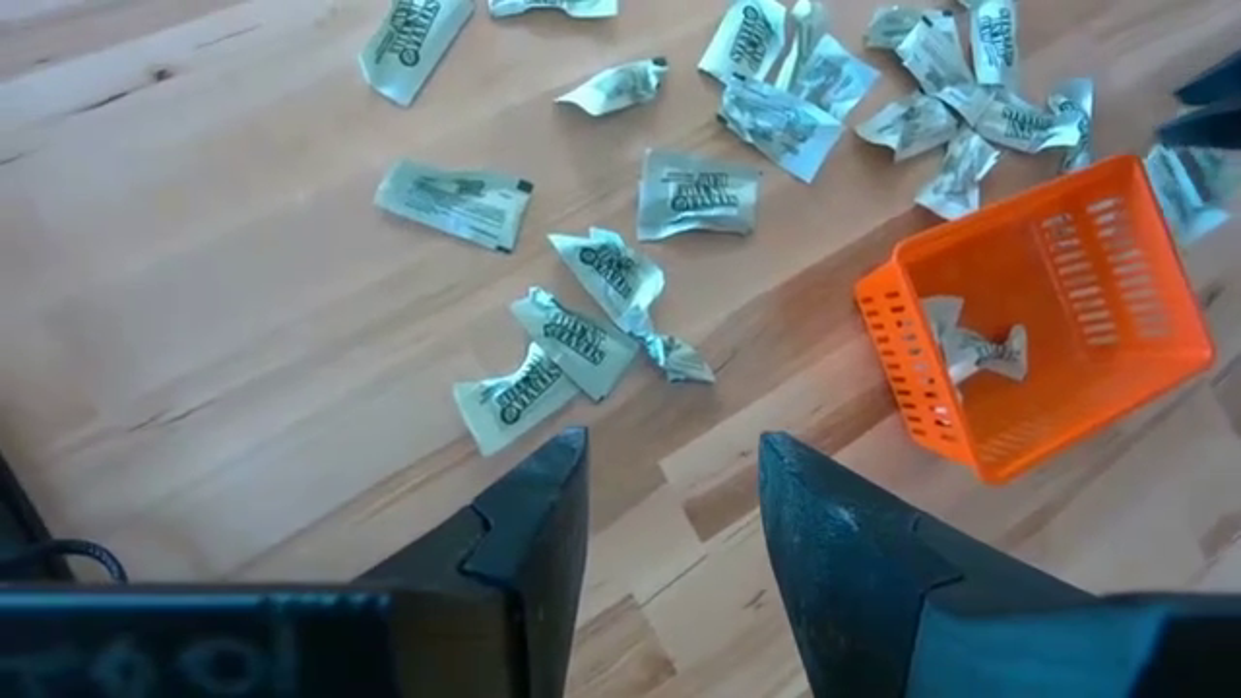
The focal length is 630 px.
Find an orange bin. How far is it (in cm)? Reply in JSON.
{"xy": [1057, 262], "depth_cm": 35.1}
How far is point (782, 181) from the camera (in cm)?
32.1
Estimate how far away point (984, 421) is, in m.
0.325
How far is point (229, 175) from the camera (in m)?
0.263
